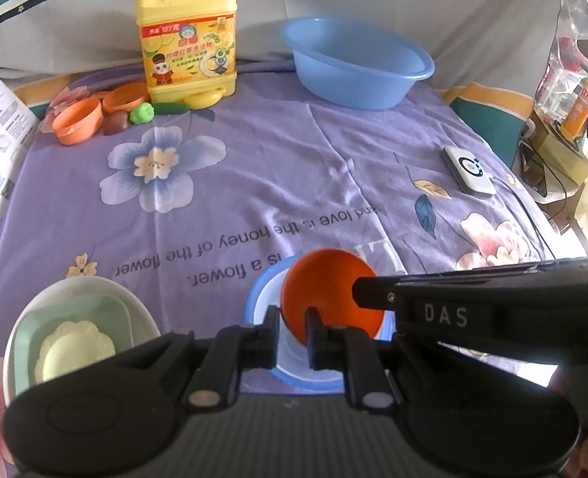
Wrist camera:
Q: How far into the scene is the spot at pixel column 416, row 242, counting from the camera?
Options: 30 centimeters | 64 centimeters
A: 30 centimeters
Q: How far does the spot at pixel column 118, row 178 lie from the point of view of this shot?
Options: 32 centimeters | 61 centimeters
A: 32 centimeters
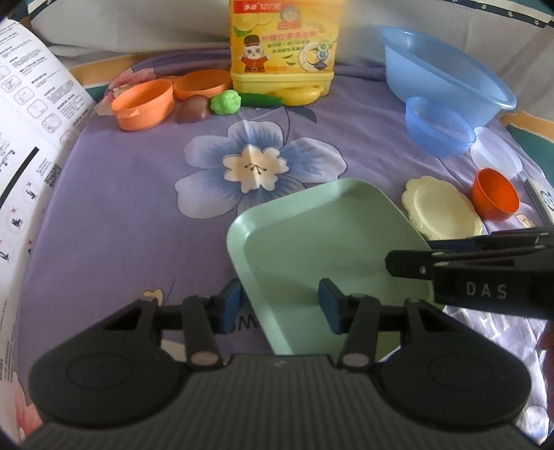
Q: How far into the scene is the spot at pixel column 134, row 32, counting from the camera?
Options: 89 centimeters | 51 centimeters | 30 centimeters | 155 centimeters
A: 30 centimeters
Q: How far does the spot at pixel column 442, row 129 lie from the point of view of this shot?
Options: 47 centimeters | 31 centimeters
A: 31 centimeters
